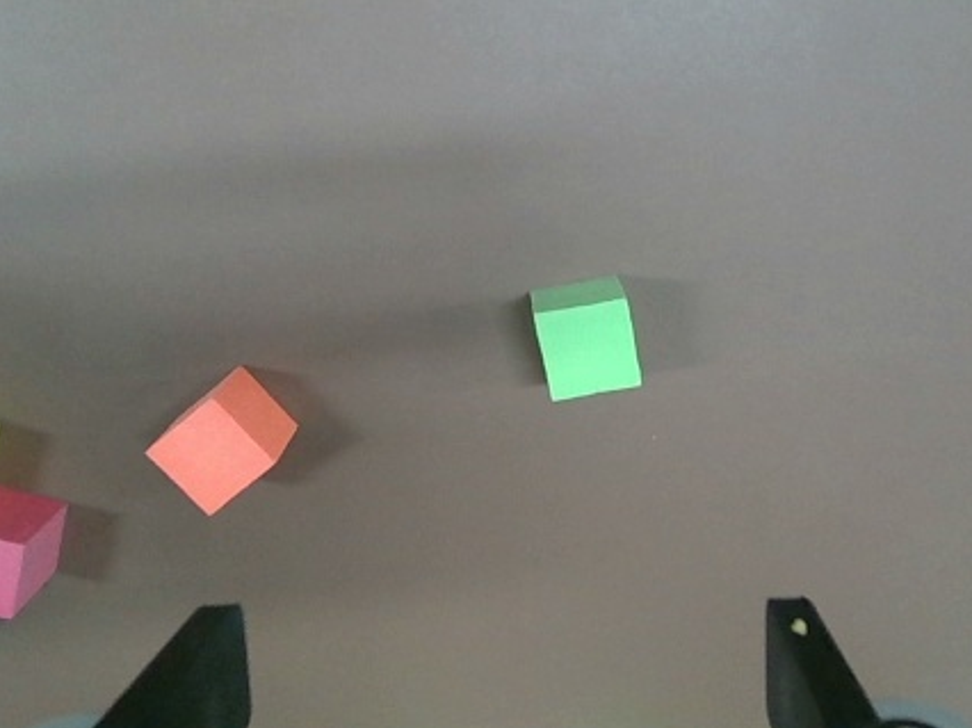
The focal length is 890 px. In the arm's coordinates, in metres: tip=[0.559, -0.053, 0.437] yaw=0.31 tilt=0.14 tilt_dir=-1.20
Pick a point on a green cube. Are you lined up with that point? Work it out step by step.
Green cube: pixel (585, 320)
Going straight down, the gripper lands at: (537, 212)
Offset right in the image ≈ 0.029 m
Offset up in the image ≈ -0.058 m
Image right, in the arm's axes = (cos(yaw), sin(yaw)) = (cos(0.31), sin(0.31)) = (0.952, 0.305)
Image up, in the arm's axes = (-sin(yaw), cos(yaw)) = (-0.305, 0.952)
Move = offset right × image right + offset up × image up = 0.029 × (0.952, 0.305) + (-0.058) × (-0.305, 0.952) = (0.045, -0.046) m
Target = tip + move = (0.559, -0.053) + (0.045, -0.046) = (0.604, -0.099) m
Length of the move = √(0.045² + (-0.046)²) = 0.064 m
Lined up (within 0.02 m)? 0.064 ≥ 0.02, so no
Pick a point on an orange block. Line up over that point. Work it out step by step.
Orange block: pixel (233, 434)
Going straight down, the gripper lands at: (537, 212)
Offset right in the image ≈ -0.196 m
Offset up in the image ≈ -0.130 m
Image right, in the arm's axes = (cos(yaw), sin(yaw)) = (cos(0.31), sin(0.31)) = (0.952, 0.305)
Image up, in the arm's axes = (-sin(yaw), cos(yaw)) = (-0.305, 0.952)
Move = offset right × image right + offset up × image up = -0.196 × (0.952, 0.305) + (-0.130) × (-0.305, 0.952) = (-0.147, -0.184) m
Target = tip + move = (0.559, -0.053) + (-0.147, -0.184) = (0.412, -0.237) m
Length of the move = √((-0.147)² + (-0.184)²) = 0.236 m
Lined up to begin with (within 0.02 m)? 0.236 ≥ 0.02, so no
